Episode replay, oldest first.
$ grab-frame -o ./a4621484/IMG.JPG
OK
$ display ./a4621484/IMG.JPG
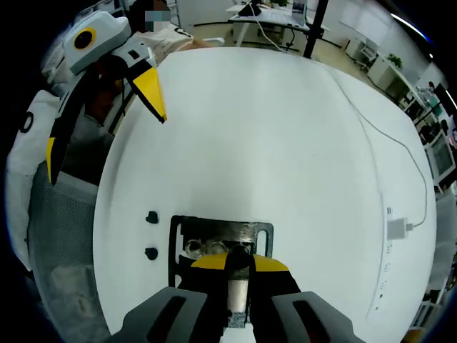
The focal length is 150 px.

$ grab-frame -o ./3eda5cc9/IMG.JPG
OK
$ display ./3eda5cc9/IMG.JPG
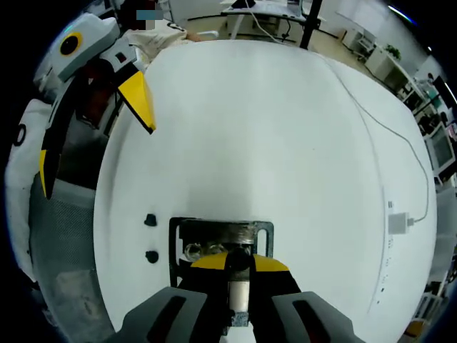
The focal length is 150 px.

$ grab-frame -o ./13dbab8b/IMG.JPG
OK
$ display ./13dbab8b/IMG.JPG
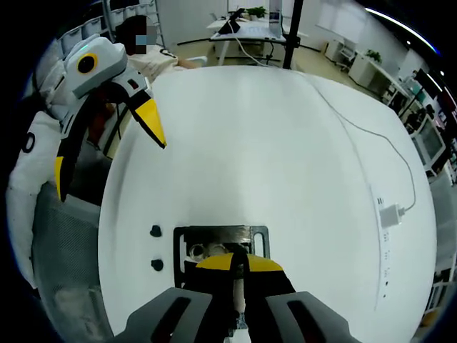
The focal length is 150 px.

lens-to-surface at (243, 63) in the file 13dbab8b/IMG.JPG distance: 1.809 m.
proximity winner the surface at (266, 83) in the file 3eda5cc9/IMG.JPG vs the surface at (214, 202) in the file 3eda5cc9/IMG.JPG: The surface at (214, 202) in the file 3eda5cc9/IMG.JPG.
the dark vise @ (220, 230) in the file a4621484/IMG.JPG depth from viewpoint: 0.149 m.
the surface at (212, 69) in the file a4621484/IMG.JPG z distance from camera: 0.294 m.
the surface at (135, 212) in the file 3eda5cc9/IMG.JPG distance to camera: 0.190 m.
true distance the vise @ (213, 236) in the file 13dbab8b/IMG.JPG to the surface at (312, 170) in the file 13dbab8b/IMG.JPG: 0.203 m.
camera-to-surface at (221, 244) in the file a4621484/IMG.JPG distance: 0.142 m.
